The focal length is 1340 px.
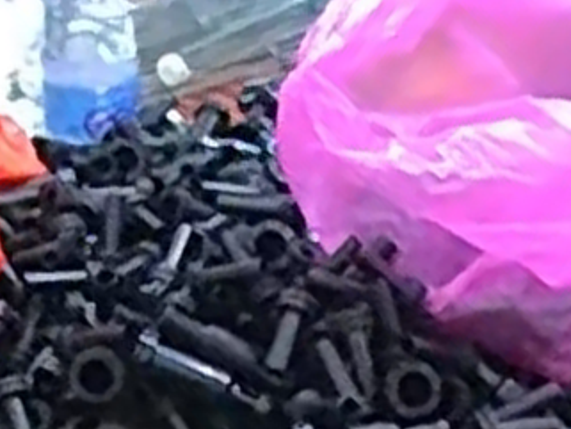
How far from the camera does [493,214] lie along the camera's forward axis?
0.57 m

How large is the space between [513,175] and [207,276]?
0.15m

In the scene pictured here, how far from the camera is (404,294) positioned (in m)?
0.60

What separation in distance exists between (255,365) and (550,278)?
13.7cm

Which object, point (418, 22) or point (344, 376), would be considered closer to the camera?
point (344, 376)

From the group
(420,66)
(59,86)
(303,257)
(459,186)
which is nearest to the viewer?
(459,186)

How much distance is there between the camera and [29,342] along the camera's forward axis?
62.4 centimetres

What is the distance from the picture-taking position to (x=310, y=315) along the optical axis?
596 mm

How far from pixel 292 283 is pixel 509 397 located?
11.0cm

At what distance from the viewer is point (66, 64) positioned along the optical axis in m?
0.88

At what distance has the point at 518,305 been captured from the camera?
1.920 feet

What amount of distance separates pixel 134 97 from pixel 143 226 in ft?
0.78

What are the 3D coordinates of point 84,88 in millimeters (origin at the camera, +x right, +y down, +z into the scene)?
(-131, -82, 877)

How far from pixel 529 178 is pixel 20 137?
345mm

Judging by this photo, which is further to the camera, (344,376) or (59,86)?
(59,86)

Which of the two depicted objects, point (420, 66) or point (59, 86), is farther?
point (59, 86)

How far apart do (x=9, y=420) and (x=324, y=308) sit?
0.487ft

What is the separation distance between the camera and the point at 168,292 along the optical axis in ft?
2.06

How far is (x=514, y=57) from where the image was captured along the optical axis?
0.73 m

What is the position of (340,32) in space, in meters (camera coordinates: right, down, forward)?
(0.025, -0.082, 0.610)

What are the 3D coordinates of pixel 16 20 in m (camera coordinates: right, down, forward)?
(-0.226, -0.163, 1.134)

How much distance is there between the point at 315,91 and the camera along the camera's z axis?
1.919ft

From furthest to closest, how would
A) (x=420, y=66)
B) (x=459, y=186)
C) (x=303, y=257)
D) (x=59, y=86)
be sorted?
(x=59, y=86) > (x=420, y=66) > (x=303, y=257) > (x=459, y=186)
